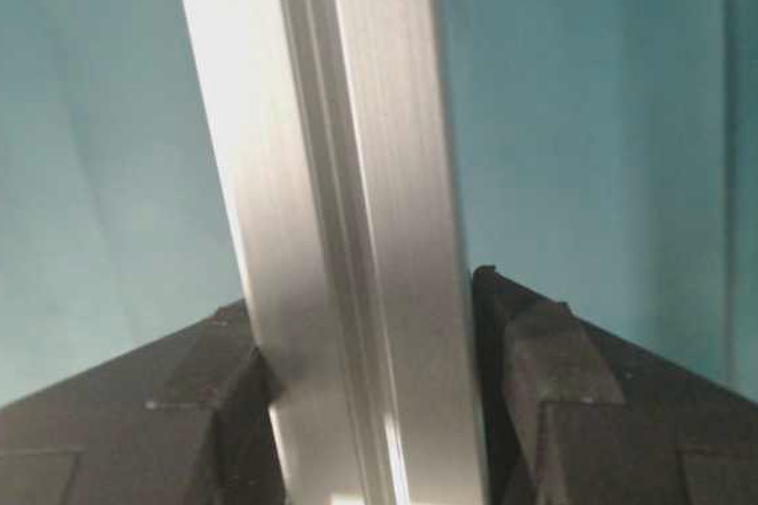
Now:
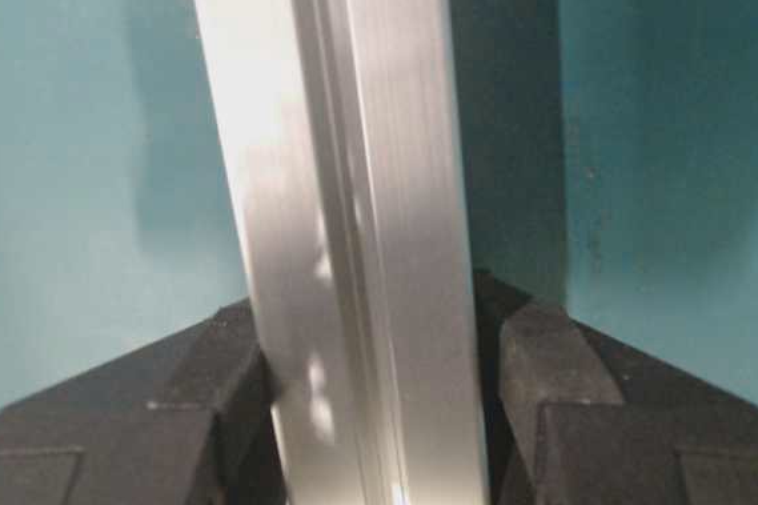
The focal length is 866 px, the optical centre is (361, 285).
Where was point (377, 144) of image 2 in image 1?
moved
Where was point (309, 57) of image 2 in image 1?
moved
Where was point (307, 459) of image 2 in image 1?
moved
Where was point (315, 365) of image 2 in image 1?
moved
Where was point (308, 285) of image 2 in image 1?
moved
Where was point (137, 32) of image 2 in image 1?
out of view
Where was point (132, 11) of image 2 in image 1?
out of view
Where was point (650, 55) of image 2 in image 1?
out of view
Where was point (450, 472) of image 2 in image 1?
moved
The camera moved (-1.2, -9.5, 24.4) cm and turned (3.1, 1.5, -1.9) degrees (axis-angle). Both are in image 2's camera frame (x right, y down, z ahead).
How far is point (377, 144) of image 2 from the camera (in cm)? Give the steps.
Same point in image 1: it moved, so can't triangulate
Depth by eye ≈ 11.1 cm
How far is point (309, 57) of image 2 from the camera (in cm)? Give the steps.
Same point in image 1: it moved, so can't triangulate
Depth by eye ≈ 10.9 cm
